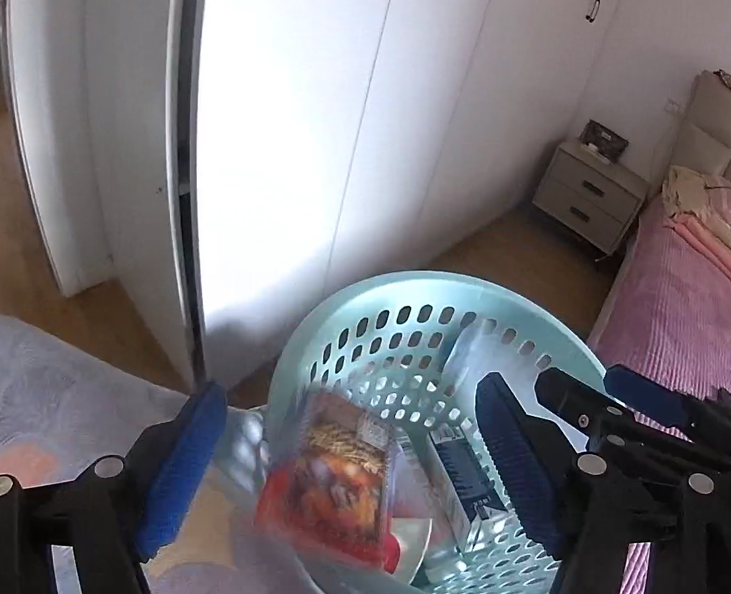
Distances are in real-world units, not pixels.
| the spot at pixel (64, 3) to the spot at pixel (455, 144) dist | 1.074 metres |
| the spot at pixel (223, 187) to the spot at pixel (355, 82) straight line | 0.290 metres |
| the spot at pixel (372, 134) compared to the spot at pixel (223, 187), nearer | the spot at pixel (223, 187) |
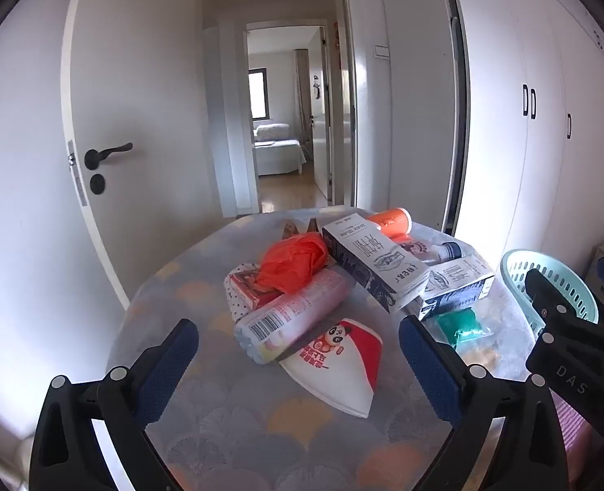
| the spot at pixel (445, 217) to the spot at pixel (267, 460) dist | 0.859 metres |
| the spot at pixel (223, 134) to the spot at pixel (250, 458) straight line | 2.503 metres |
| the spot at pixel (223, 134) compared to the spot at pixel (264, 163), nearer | the spot at pixel (223, 134) |
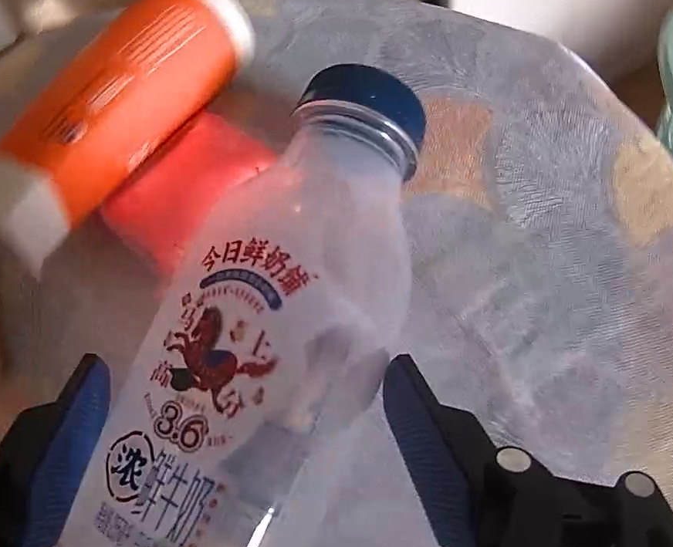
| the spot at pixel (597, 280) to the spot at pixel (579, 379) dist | 0.032 metres |
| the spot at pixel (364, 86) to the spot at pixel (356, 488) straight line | 0.109 metres |
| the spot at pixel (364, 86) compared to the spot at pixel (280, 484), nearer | the spot at pixel (280, 484) |
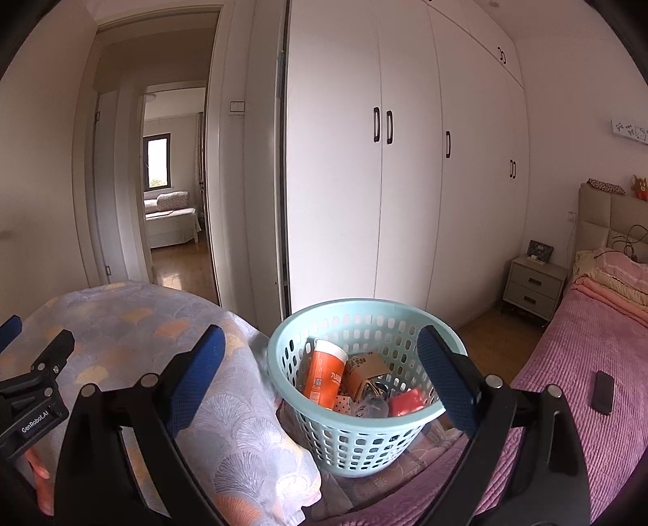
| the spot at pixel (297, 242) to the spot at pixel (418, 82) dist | 0.821 metres |
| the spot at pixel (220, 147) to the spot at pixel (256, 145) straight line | 0.301 metres |
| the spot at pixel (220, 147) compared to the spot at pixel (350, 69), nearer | the spot at pixel (350, 69) |
